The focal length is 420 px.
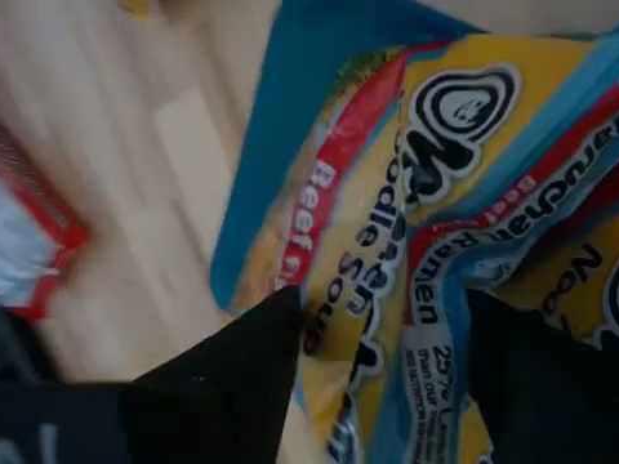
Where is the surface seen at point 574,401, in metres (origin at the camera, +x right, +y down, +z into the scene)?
(0.039, 0.025, 0.057)

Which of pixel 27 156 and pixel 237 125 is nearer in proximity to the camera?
pixel 237 125

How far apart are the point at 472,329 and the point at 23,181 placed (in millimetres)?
321

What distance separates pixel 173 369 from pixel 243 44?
0.173 metres

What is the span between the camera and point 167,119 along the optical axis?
23.8 cm

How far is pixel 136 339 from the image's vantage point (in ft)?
1.060

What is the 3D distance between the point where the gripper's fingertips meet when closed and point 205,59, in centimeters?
16.5

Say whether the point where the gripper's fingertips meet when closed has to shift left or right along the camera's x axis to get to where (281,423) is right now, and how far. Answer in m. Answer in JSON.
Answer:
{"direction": "left", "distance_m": 0.026}

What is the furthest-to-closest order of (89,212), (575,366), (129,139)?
(89,212) → (129,139) → (575,366)

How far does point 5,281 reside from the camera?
312 mm

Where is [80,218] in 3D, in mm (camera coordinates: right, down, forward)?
(-159, -9, 305)

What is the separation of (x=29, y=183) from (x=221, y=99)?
175 millimetres

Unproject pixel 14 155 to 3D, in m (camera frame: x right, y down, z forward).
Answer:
(-0.206, -0.054, 0.311)

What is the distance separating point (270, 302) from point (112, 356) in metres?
0.305

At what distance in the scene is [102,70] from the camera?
250 mm

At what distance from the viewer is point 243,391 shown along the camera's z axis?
0.062m

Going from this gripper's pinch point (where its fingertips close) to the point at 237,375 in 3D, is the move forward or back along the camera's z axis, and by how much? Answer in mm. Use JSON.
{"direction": "back", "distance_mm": 45}

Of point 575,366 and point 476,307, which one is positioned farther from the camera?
point 476,307

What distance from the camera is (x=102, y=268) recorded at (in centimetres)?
31.3

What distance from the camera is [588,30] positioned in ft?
0.434

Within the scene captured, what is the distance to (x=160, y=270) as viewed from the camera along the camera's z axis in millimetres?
282

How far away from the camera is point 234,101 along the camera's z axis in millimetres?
212

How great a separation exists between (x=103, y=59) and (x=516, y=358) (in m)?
0.262

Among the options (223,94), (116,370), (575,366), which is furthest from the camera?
(116,370)

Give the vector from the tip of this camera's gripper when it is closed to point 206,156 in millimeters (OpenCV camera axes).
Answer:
(-75, -61, 124)

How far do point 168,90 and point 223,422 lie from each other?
0.212m

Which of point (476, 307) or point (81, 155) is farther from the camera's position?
point (81, 155)
